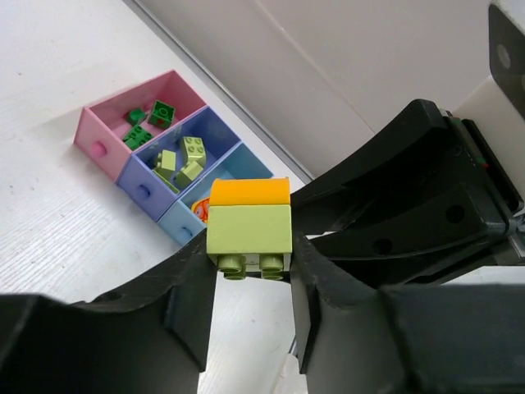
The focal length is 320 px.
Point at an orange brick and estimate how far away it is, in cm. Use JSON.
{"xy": [249, 191], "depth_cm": 12.6}
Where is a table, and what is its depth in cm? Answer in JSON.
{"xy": [57, 238], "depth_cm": 35.7}
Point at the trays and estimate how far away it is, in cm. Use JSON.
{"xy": [92, 140], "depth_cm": 39.3}
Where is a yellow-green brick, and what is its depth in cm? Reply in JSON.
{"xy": [249, 231], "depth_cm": 11.8}
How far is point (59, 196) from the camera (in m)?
0.377
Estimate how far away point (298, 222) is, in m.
0.193
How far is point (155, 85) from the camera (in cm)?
47.0
